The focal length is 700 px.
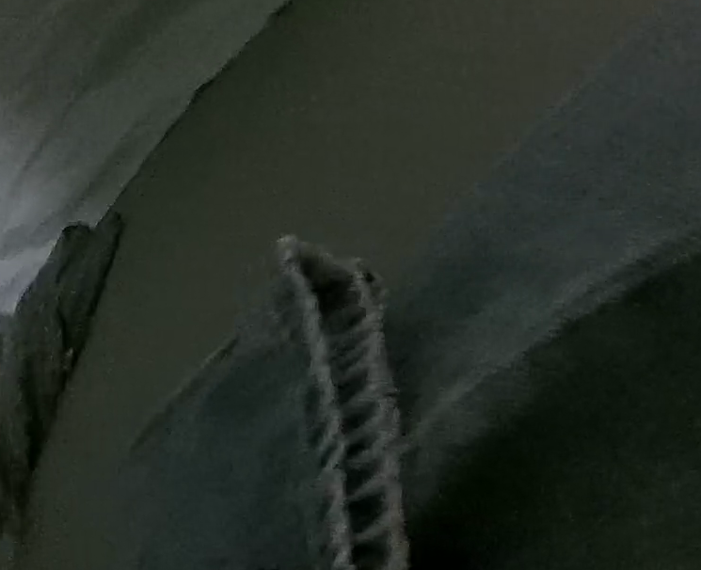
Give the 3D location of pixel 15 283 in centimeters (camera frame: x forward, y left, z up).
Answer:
(71.7, 36.6, 1.4)

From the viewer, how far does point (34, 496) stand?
1.633 ft

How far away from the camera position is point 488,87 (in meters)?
0.28

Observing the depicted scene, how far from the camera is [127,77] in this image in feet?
1.87

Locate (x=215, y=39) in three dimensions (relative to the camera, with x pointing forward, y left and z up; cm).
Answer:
(54.9, 10.8, 20.5)

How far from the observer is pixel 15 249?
0.69m

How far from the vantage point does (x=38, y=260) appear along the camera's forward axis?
702 mm

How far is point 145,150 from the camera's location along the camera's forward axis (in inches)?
24.96

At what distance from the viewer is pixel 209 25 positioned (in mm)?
536

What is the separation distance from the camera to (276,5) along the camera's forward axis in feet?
1.73

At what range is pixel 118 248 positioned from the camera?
58.9cm

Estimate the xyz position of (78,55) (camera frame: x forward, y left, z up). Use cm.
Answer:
(54.0, 22.3, 19.9)
